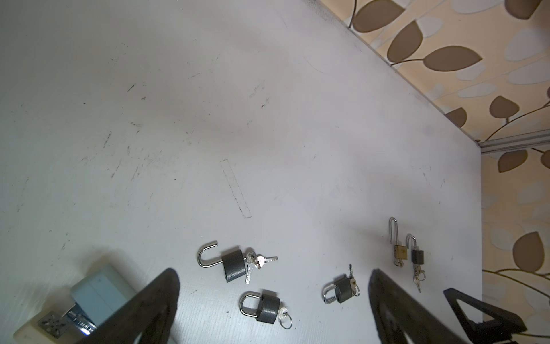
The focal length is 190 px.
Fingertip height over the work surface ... 195 mm.
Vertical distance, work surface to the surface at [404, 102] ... 0 mm.
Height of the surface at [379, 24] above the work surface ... 30 mm.
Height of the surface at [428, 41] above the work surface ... 73 mm.
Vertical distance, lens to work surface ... 286 mm.
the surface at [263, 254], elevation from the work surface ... 0 mm.
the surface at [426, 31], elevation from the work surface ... 82 mm.
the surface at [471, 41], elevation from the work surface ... 125 mm.
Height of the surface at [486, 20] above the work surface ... 159 mm.
